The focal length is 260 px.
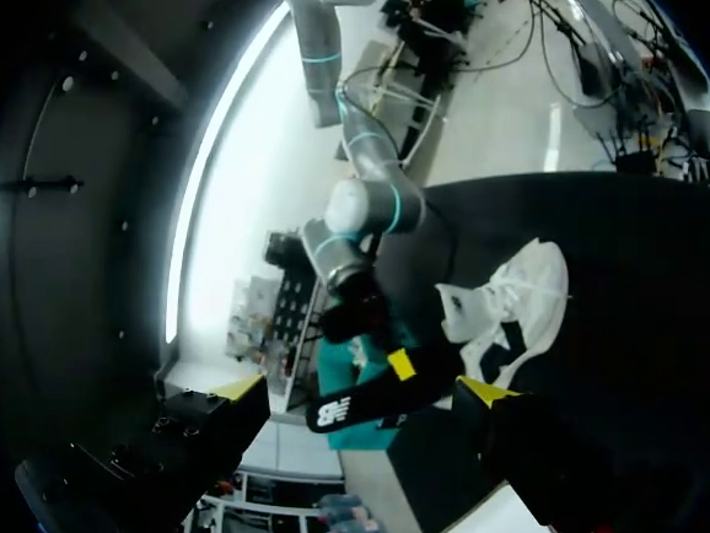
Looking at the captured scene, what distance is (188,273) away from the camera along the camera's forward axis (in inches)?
117.83

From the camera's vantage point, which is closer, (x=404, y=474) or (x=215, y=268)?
(x=404, y=474)

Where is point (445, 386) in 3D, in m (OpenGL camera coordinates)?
(0.122, -0.161, -0.308)

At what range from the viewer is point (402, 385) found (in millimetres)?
318

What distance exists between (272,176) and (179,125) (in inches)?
56.49

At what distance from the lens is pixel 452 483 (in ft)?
1.03

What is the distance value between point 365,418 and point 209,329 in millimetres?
3628

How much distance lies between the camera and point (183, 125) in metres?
2.29

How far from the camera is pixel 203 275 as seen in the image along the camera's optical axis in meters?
3.03

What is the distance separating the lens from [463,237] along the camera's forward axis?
0.53 meters

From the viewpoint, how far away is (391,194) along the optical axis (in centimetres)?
43.8

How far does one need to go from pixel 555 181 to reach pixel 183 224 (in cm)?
317.8

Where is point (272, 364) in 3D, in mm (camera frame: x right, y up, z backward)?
(-1155, -1330, -3273)

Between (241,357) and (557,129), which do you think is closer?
(557,129)

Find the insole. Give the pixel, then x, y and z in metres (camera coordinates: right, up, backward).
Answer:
(375,405), at (0.026, -0.187, -0.313)

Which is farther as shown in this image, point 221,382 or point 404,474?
point 221,382

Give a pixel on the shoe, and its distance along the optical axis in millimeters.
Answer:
(522,301), 269 millimeters

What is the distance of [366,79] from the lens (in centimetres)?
290.8

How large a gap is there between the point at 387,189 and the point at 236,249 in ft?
9.94
